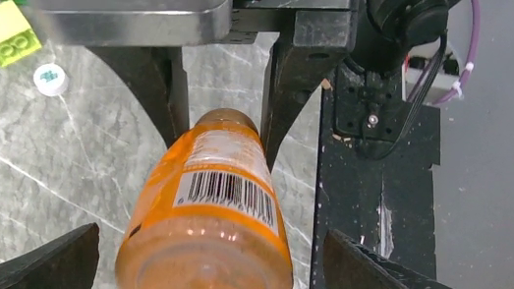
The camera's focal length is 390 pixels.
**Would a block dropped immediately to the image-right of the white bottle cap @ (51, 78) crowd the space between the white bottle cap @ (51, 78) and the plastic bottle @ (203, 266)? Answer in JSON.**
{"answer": "yes"}

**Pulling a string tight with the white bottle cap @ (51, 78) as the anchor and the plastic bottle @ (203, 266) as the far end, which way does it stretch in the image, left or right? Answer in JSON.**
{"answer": "right"}

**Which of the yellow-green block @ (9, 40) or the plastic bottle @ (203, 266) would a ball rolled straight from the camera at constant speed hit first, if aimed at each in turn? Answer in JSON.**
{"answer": "the plastic bottle"}

